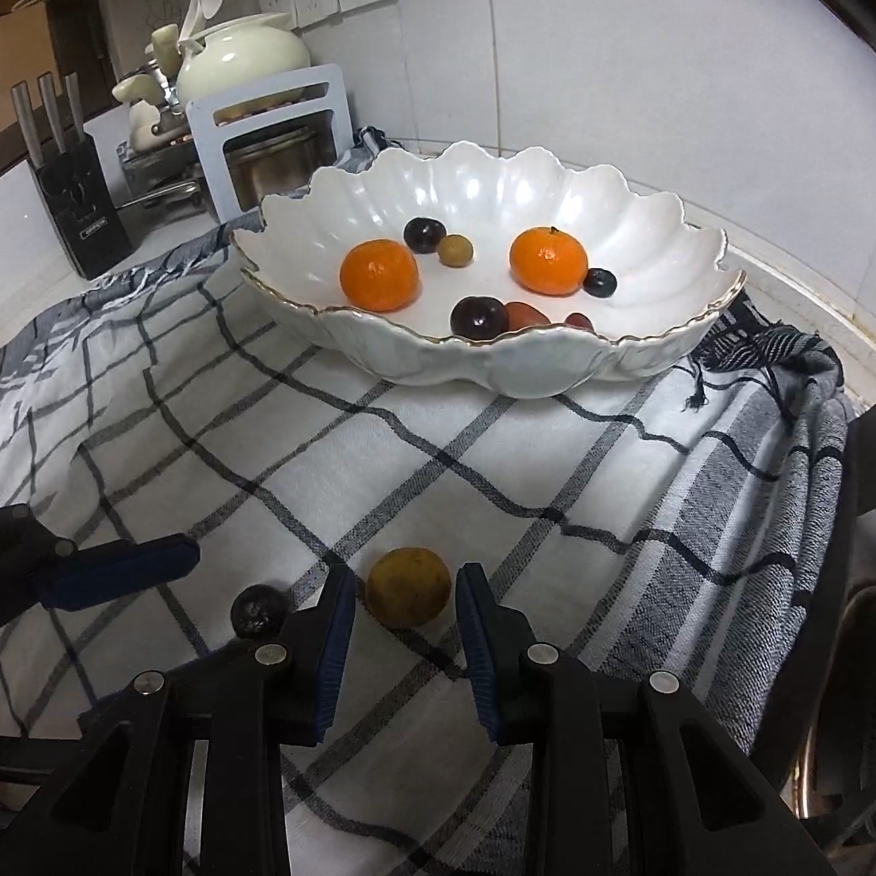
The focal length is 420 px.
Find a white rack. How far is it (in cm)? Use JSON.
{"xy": [210, 155], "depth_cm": 28.1}
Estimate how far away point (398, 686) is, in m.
0.120
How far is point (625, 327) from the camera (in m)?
0.197
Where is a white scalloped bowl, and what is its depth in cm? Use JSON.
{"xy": [472, 362], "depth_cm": 13.2}
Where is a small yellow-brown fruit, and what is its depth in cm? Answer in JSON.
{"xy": [410, 586], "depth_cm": 12.2}
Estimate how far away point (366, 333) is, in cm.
12.8
